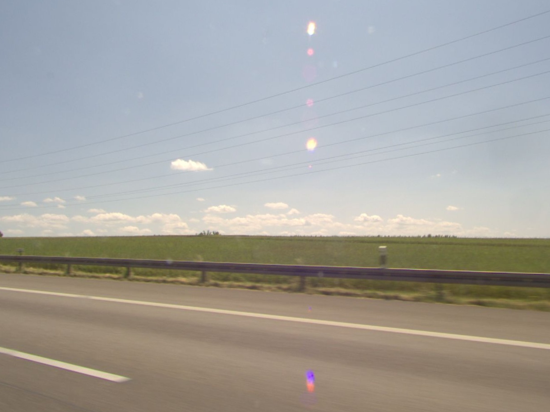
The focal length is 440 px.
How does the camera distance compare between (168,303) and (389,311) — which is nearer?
(389,311)

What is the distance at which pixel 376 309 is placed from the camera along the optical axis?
9.36 metres

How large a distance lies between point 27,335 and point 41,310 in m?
2.74

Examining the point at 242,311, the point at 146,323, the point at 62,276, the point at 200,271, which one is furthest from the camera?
the point at 62,276

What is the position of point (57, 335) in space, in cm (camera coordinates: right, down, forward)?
(-334, 194, 701)

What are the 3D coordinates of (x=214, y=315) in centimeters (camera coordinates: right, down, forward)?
(-117, 207, 869)

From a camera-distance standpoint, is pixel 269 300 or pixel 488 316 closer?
pixel 488 316

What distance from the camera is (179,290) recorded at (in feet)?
42.7

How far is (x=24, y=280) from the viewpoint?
16793 mm

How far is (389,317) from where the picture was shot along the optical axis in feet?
27.3

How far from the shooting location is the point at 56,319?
27.8ft

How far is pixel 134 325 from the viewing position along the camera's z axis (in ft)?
25.2

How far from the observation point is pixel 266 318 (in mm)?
8257

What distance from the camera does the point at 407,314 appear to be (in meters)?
8.54

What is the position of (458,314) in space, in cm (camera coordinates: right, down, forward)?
(366, 209, 851)

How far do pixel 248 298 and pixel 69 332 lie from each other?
16.0 feet

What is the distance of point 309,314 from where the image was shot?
8756mm

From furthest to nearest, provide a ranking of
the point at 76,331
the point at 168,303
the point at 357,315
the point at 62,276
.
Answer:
the point at 62,276
the point at 168,303
the point at 357,315
the point at 76,331

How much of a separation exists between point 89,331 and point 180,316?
1850mm

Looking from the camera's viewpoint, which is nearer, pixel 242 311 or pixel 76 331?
pixel 76 331

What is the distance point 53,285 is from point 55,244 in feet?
106

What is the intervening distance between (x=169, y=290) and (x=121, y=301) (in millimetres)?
2520

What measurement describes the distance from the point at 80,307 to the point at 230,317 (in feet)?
12.2
